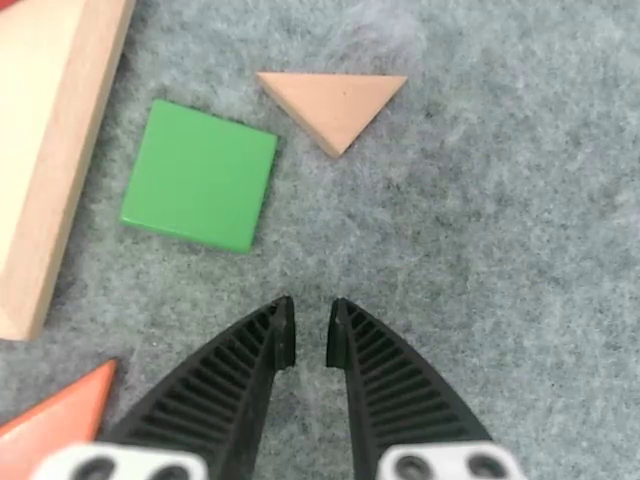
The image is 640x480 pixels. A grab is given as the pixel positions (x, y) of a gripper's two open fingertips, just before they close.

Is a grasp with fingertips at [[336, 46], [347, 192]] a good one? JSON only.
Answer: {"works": true}

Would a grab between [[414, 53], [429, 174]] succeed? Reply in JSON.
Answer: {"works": false, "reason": "slips"}

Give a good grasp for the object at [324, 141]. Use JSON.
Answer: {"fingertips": [[329, 44], [344, 195]]}

